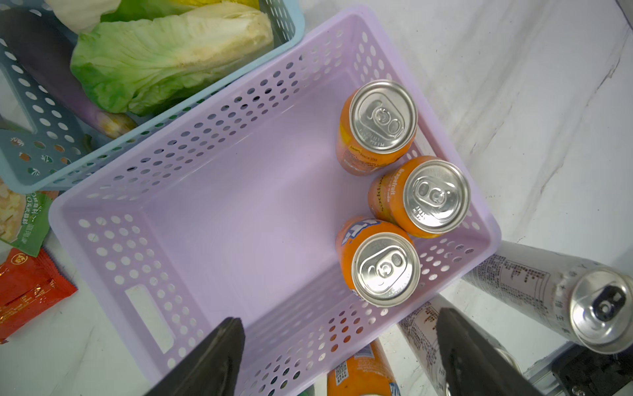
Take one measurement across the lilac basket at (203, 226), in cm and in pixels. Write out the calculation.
Actual size ≈ 33.5 cm
Edges: (119, 332), (440, 124)
Size in pixels = √((440 - 119)² + (332 - 124)²) = 382 px
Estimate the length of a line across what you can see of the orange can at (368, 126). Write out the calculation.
Actual size ≈ 5.9 cm
Edges: (340, 123), (414, 133)
Size in pixels = √((414 - 340)² + (133 - 123)²) = 75 px
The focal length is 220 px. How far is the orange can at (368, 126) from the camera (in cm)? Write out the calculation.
Distance = focal length × actual size / size in pixels = 220 × 5.9 / 75 = 17.3 cm
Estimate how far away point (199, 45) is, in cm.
18.9
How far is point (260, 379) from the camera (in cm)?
24.4
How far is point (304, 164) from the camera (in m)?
0.273
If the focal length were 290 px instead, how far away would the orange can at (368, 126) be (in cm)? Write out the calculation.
Distance = focal length × actual size / size in pixels = 290 × 5.9 / 75 = 22.8 cm
